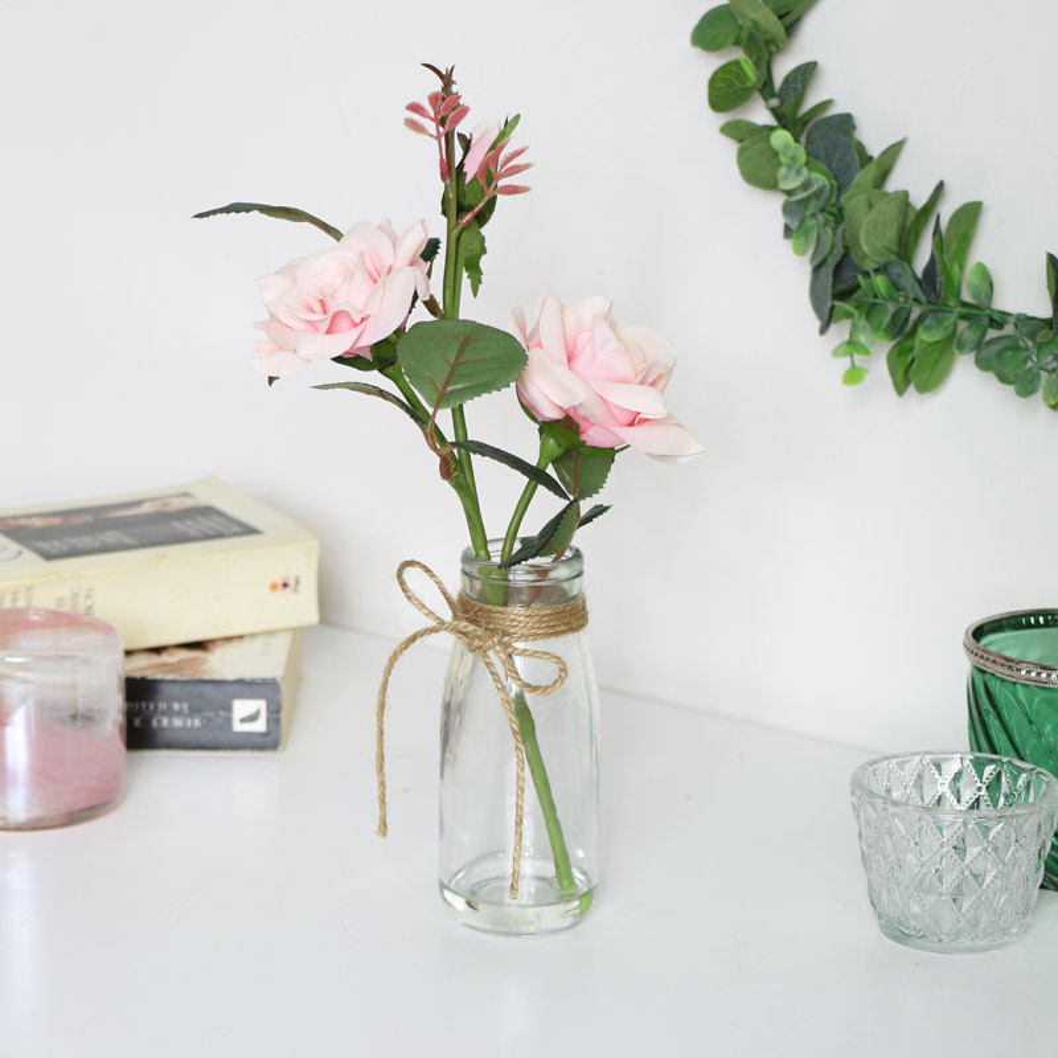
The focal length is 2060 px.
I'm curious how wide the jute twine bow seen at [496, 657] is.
Best guess: 59 mm.
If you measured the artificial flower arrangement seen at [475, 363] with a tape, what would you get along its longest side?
Roughly 268 mm.
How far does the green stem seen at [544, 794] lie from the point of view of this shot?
It's about 720 mm away.
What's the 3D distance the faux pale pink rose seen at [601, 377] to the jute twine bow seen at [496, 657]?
Roughly 109 mm.
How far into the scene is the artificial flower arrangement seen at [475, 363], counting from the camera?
659 mm or so.
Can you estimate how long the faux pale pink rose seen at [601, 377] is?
It's about 75 mm long.
